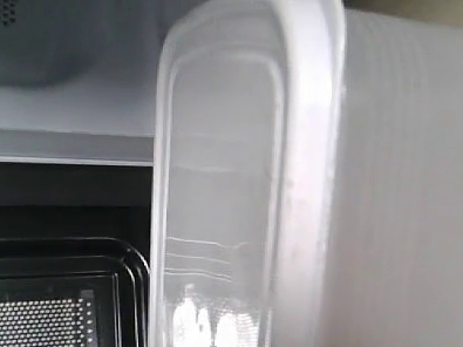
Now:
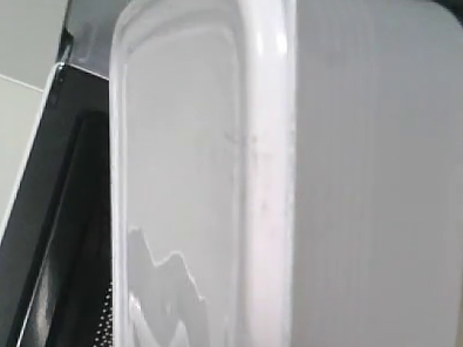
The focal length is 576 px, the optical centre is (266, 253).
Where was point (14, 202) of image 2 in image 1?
out of view
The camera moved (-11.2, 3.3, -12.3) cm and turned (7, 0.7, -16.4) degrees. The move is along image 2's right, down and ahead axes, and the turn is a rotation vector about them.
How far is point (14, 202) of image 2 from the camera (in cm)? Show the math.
In image 1: out of view, so can't triangulate
Estimated depth: about 31.9 cm
